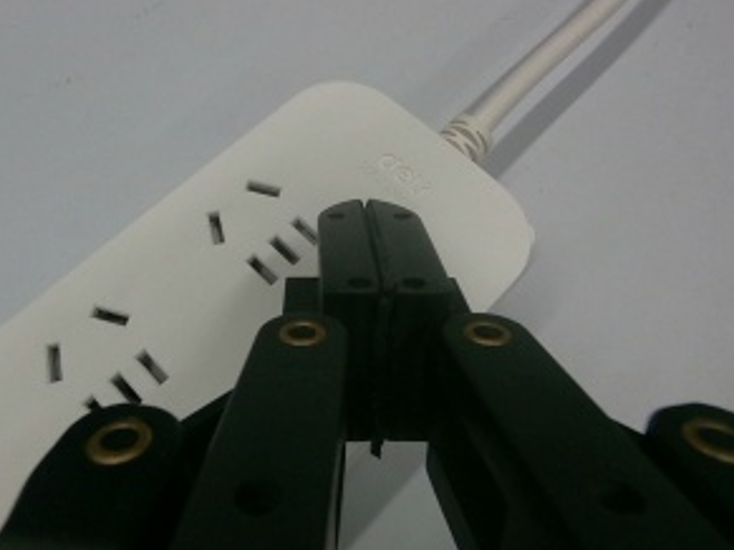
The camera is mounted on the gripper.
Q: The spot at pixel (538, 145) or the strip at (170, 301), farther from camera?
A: The spot at pixel (538, 145)
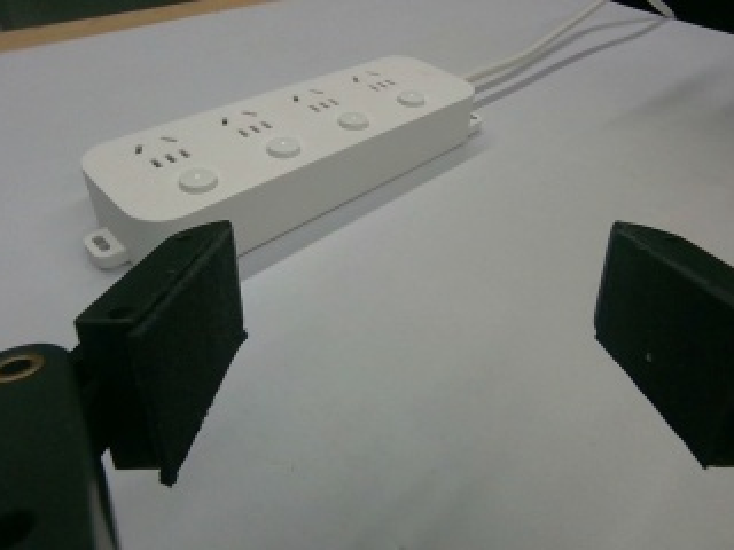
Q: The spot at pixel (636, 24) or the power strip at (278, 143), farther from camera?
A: The spot at pixel (636, 24)
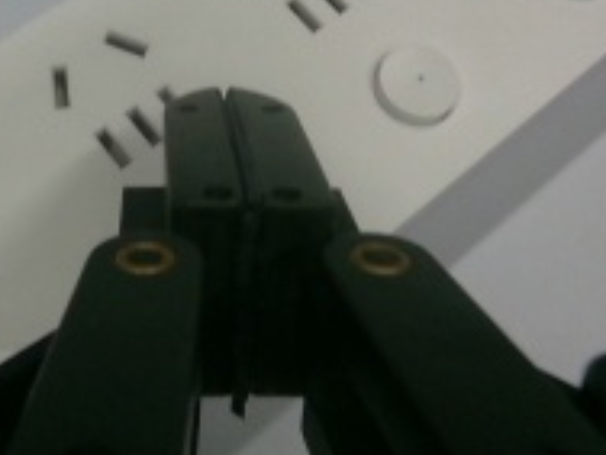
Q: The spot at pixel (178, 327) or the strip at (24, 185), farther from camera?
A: The strip at (24, 185)
